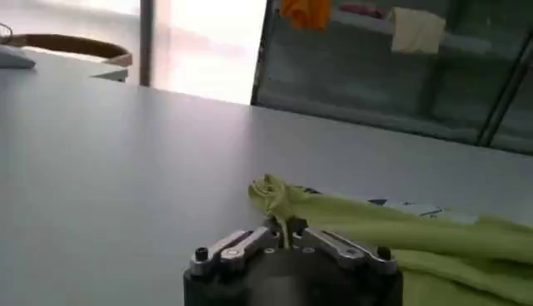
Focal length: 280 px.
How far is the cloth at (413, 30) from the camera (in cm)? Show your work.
Actual size ≈ 19.8 cm
Edge pixels: (394, 30), (443, 31)
Size in the image = √((443 − 394)² + (31 − 30)²) = 49 px
Depth = focal length × actual size ÷ size in the image = 280 × 19.8 ÷ 49 = 113.1 cm
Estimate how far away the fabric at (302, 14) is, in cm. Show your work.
Actual size ≈ 17.6 cm
Edge pixels: (281, 14), (328, 14)
Size in the image = 328 − 281 = 47 px
Depth = focal length × actual size ÷ size in the image = 280 × 17.6 ÷ 47 = 104.9 cm
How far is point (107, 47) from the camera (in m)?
1.58
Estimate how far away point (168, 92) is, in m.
0.59
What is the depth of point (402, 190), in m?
0.35
